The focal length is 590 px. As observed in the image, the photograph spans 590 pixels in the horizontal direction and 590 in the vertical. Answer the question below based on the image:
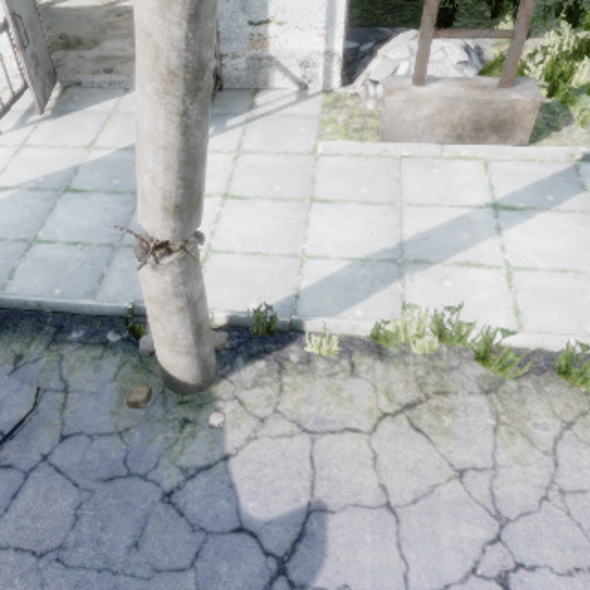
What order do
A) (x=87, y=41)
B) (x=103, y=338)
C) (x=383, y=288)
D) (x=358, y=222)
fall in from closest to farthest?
(x=103, y=338)
(x=383, y=288)
(x=358, y=222)
(x=87, y=41)

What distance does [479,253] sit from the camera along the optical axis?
6.22m

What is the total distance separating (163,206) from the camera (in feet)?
11.6

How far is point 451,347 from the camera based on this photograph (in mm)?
5136

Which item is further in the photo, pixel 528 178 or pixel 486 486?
pixel 528 178

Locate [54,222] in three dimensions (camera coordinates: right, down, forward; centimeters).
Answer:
(-280, -82, 661)

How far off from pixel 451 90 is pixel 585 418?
14.3 ft

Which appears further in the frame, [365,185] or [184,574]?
[365,185]

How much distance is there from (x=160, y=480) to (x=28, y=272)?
300 centimetres

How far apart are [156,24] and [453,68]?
666cm

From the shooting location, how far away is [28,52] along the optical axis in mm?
7960

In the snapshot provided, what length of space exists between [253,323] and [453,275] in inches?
83.2

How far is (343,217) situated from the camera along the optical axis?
6.68 meters

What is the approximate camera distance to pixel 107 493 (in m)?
4.12

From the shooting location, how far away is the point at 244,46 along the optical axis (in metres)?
8.64

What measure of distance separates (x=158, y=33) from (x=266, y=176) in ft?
14.4

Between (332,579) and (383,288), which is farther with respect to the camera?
(383,288)

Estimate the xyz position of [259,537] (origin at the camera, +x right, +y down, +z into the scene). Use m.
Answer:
(-0.26, 1.70, 3.92)

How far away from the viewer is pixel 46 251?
621 centimetres

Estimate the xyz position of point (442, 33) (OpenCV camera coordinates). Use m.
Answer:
(1.60, -2.89, 7.18)

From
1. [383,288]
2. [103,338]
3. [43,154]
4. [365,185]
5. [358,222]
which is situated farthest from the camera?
[43,154]

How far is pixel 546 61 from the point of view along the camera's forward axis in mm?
9194

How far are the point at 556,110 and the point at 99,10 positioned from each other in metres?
8.25
